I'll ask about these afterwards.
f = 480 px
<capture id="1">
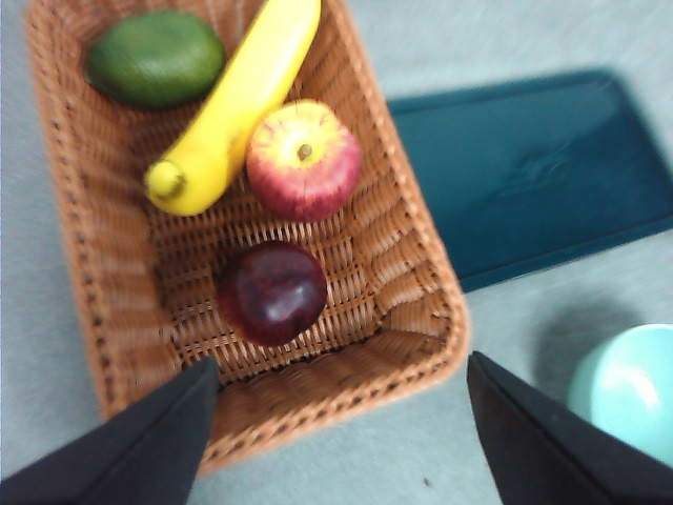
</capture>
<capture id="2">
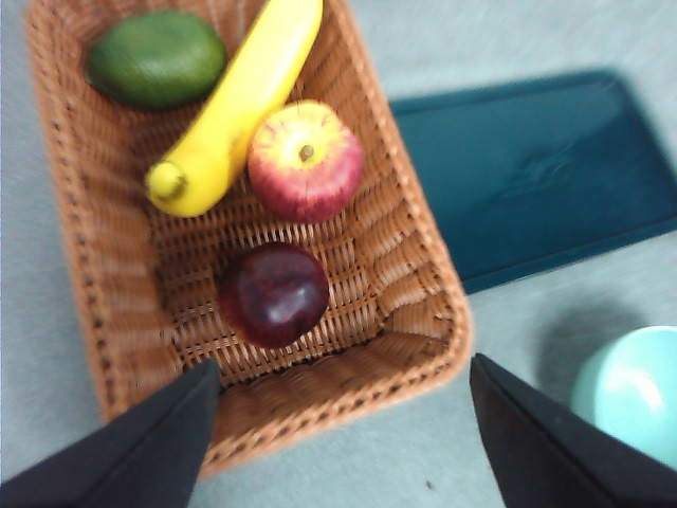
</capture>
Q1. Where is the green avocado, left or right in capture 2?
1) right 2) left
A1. 2)

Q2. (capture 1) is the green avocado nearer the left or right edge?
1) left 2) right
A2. 1)

